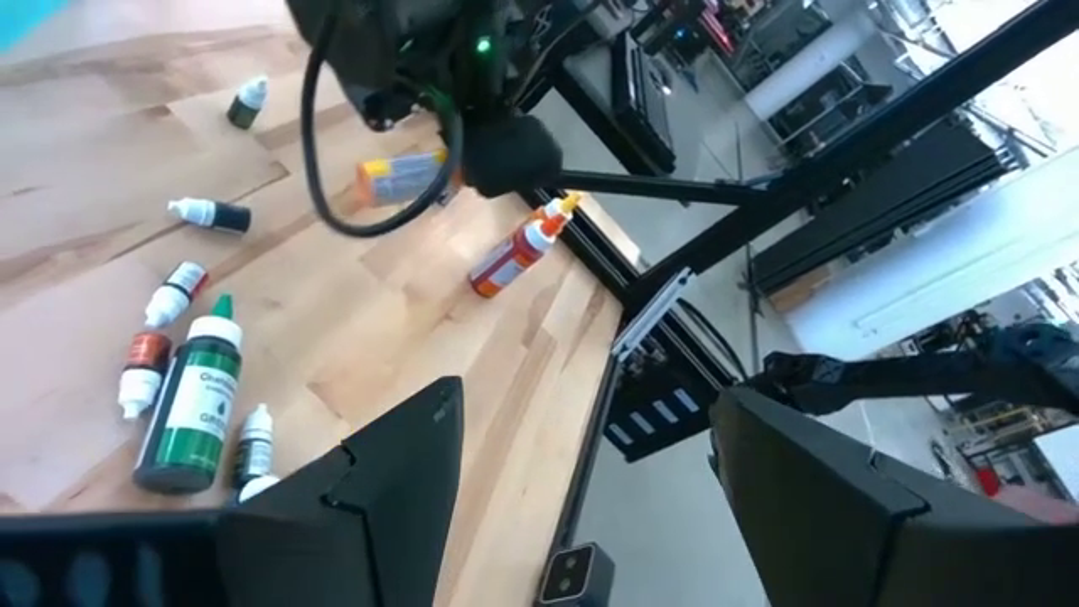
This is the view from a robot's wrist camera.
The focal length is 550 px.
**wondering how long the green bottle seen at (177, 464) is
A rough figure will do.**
120 mm or so.

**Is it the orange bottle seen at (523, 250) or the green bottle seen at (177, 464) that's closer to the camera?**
The green bottle.

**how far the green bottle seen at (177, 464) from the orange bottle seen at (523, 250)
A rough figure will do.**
Around 318 mm.

